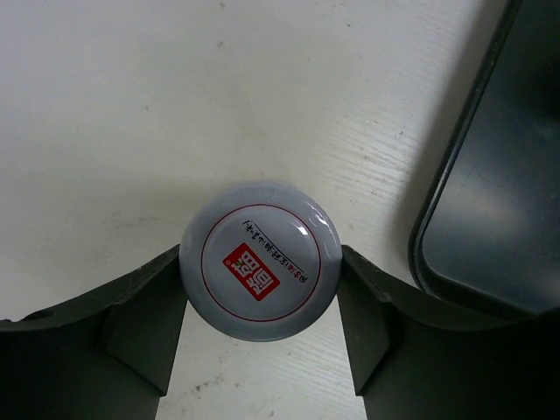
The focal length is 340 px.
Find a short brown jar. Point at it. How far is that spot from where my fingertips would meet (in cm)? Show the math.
Where the fingertips would meet: at (262, 253), depth ~ 14.9 cm
Short brown jar: at (260, 263), depth ~ 12.3 cm
Forward = object depth - fingertip depth = 12.3 - 14.9 = -2.6 cm
Right of the fingertips ~ 0.0 cm
Down from the fingertips ~ 0.1 cm
Distance = sqrt(forward**2 + right**2 + down**2) = sqrt((-2.6)**2 + 0.0**2 + 0.1**2) = 2.6 cm
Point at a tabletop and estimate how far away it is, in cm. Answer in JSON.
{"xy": [132, 105], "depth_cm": 22.1}
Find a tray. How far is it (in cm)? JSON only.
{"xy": [499, 175], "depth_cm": 22.3}
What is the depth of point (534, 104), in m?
0.220
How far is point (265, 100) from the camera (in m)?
0.220
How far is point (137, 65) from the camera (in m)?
0.219
